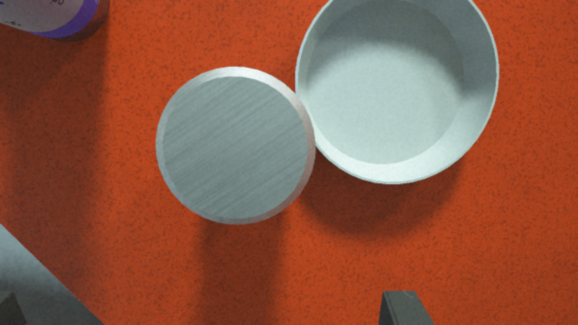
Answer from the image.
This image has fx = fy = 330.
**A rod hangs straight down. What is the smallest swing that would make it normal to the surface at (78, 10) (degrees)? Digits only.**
90

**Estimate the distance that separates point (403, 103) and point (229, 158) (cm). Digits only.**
16.8

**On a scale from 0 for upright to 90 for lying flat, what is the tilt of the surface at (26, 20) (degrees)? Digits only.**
0

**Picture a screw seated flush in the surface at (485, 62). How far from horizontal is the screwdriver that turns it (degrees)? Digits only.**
13

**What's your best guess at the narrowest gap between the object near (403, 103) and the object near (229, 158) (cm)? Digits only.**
0.4

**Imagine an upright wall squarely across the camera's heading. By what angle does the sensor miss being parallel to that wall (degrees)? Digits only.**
80

